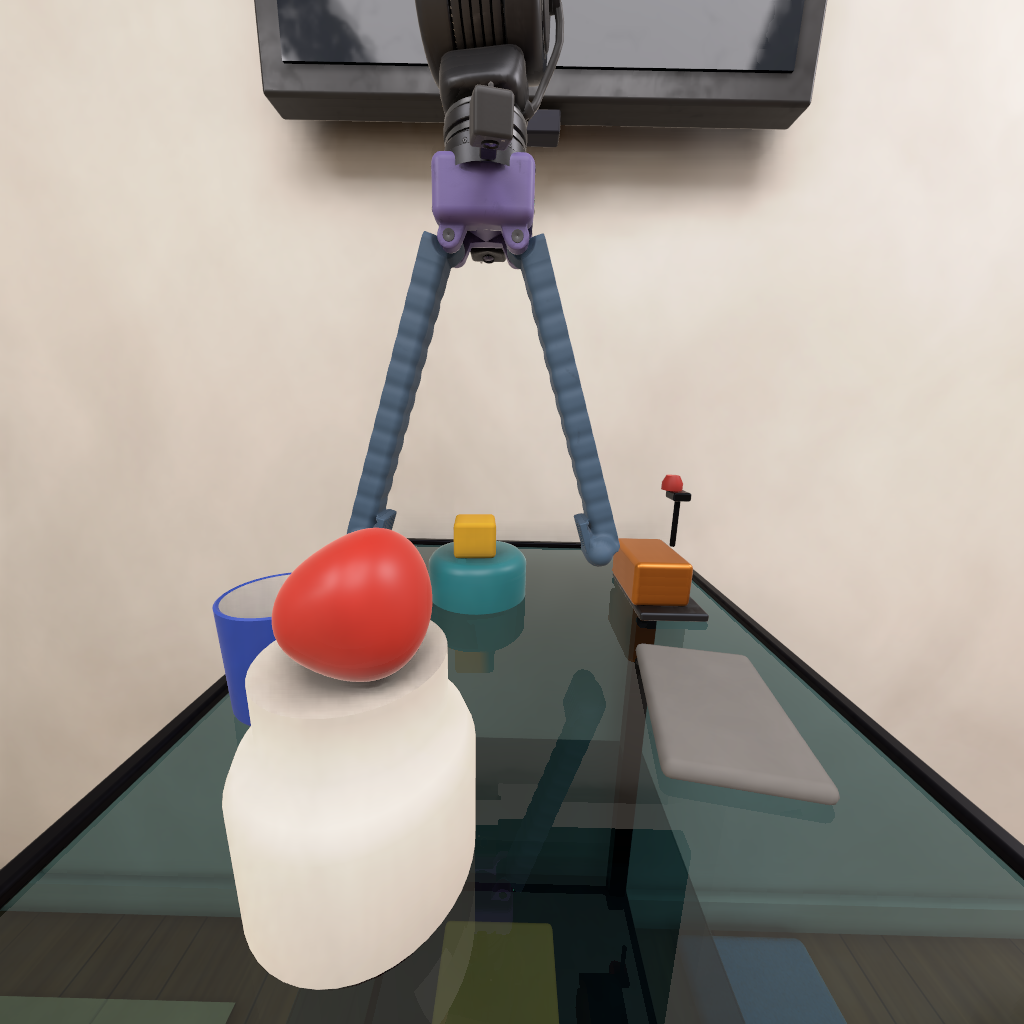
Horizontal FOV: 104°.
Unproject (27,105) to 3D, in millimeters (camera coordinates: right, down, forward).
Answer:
(-662, -556, 541)

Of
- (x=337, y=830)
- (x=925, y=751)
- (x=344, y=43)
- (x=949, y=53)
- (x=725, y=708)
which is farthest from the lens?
(x=925, y=751)

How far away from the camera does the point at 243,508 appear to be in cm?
66.6

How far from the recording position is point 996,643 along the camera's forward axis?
0.710 metres

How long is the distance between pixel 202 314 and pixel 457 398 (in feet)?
1.317

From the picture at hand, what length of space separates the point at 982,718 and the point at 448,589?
1.055 metres

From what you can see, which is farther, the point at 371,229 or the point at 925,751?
the point at 925,751

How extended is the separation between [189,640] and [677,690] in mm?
841

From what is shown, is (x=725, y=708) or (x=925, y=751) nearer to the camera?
(x=725, y=708)

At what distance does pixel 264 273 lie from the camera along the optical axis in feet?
1.921

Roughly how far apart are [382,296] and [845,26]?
70.2 cm

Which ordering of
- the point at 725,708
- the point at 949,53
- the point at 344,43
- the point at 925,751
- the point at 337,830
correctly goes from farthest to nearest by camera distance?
1. the point at 925,751
2. the point at 949,53
3. the point at 344,43
4. the point at 725,708
5. the point at 337,830

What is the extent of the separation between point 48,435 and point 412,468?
59.1cm

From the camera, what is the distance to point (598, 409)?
0.625m

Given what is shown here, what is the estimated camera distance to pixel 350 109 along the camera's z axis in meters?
0.488

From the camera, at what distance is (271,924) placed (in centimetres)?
13.4

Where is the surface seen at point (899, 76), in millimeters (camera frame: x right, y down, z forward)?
(514, -578, 525)

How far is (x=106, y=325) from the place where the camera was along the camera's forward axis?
604 millimetres

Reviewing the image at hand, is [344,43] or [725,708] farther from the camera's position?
[344,43]

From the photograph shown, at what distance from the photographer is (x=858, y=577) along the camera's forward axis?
68.4 centimetres

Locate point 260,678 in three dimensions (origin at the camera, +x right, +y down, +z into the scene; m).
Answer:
(-0.093, 0.062, 0.147)

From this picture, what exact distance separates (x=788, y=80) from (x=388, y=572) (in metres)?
0.715

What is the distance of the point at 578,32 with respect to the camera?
0.449m
